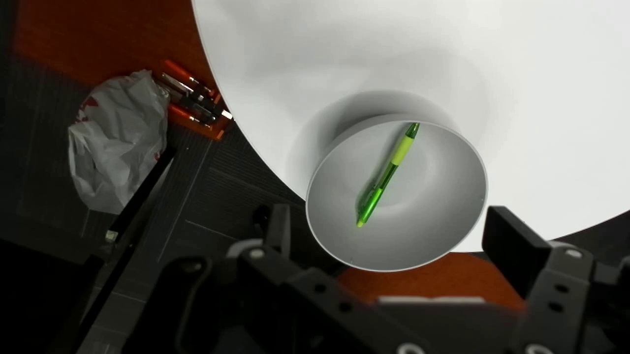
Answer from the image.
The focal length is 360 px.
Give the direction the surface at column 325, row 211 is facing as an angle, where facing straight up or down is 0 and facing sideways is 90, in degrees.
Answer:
63
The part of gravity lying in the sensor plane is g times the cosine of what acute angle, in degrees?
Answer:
61
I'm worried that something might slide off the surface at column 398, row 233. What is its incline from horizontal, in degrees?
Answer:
60
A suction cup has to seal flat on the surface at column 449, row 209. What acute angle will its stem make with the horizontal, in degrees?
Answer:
23
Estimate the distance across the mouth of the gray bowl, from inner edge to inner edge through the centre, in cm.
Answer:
15.1
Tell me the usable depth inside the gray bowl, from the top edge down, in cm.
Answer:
6.0
